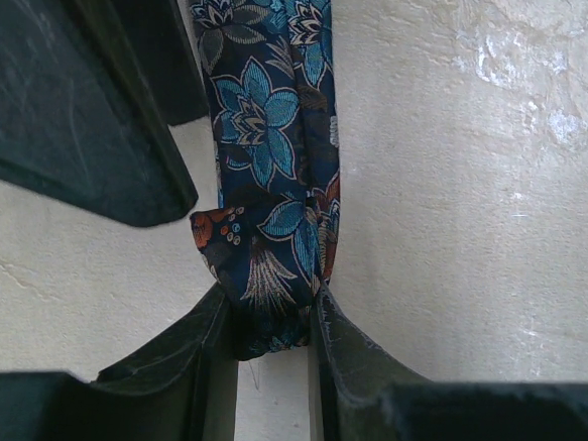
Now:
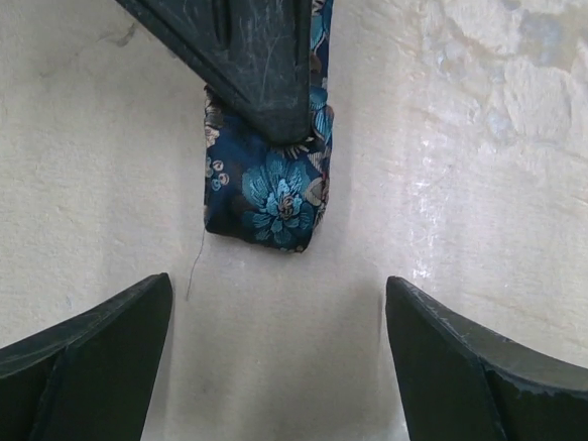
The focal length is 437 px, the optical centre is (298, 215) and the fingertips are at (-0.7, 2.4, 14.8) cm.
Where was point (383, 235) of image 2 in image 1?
[434, 280]
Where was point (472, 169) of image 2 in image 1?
[534, 188]
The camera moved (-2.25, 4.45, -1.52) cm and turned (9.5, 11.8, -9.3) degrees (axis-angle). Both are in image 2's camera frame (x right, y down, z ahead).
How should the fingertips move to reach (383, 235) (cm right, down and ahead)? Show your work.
In image 1: (434, 280)
Lens distortion: small
Corrected for the turn = (434, 280) rotated by (-9.5, -11.8, 9.3) degrees = (326, 367)
Parallax in y = 367 - 235 = 132 px
Pixels from centre = 367 - 215 = 152 px
Depth = (focal length × move down - pixels from centre × move ahead) / parallax = (437 × 4.45 - 152 × (-1.52)) / 132 = (1944.65 - (-231.04)) / 132 = 2175.69 / 132 = 16.5 cm
Right of the camera = (x - centre x) × depth / focal length = (383 - 298) × 16.5 / 437 = 3.2 cm
Down from the camera = (y - centre y) × depth / focal length = (235 - 215) × 16.5 / 437 = 0.8 cm
From the fingertips = (right, down, depth) - fingertips = (3.2, 0.8, 16.5) - (-0.7, 2.4, 14.8) = (3.9, -1.6, 1.7) cm
Between the fingers? no
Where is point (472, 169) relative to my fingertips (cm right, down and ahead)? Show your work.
In image 1: (534, 188)
Lens distortion: small
Corrected for the turn = (534, 188) rotated by (-9.5, -11.8, 9.3) degrees = (425, 289)
Parallax in y = 289 - 169 = 120 px
Pixels from centre = 289 - 215 = 74 px
Depth = (focal length × move down - pixels from centre × move ahead) / parallax = (437 × 4.45 - 74 × (-1.52)) / 120 = (1944.65 - (-112.48)) / 120 = 2057.13 / 120 = 17.1 cm
Right of the camera = (x - centre x) × depth / focal length = (472 - 298) × 17.1 / 437 = 6.8 cm
Down from the camera = (y - centre y) × depth / focal length = (169 - 215) × 17.1 / 437 = -1.8 cm
From the fingertips = (right, down, depth) - fingertips = (6.8, -1.8, 17.1) - (-0.7, 2.4, 14.8) = (7.5, -4.2, 2.3) cm
Between the fingers? no
